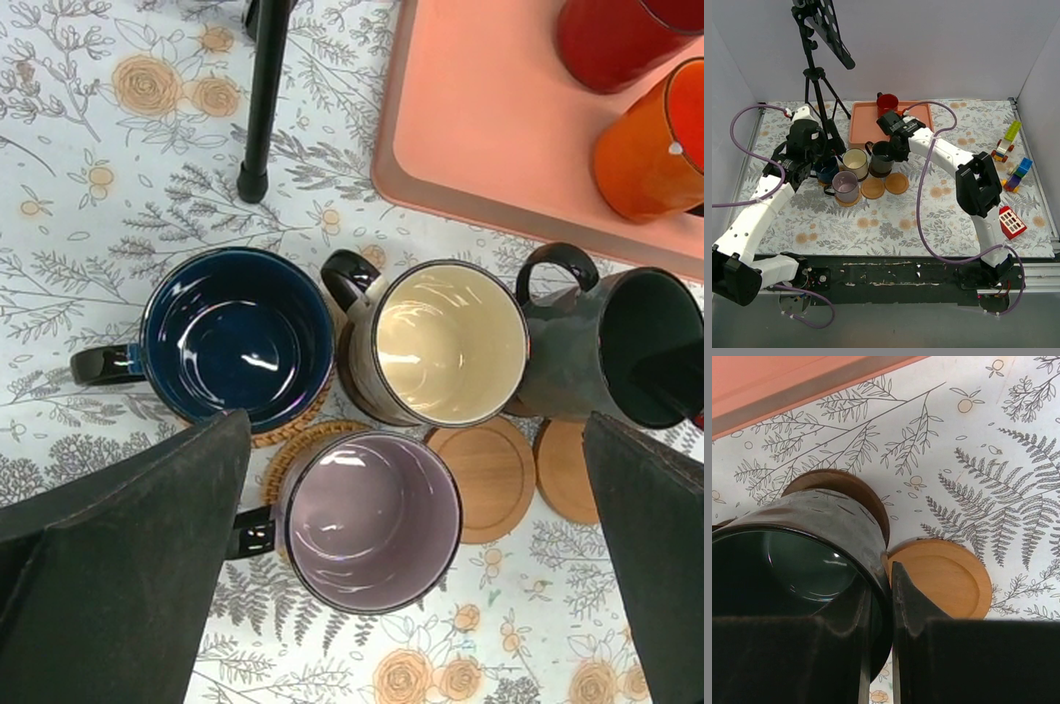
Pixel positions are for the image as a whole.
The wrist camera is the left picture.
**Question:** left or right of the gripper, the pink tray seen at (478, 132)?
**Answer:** Should be right.

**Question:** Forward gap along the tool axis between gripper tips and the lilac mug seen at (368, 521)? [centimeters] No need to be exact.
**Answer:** I'd say 7 centimeters.

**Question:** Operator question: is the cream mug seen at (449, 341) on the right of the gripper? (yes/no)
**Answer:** yes

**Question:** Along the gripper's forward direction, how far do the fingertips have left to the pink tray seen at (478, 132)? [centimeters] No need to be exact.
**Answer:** It's 31 centimeters.

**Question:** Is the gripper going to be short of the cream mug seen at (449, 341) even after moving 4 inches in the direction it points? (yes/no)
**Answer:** yes

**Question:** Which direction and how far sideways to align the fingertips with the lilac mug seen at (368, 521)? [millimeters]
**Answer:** Something like 32 millimeters left.

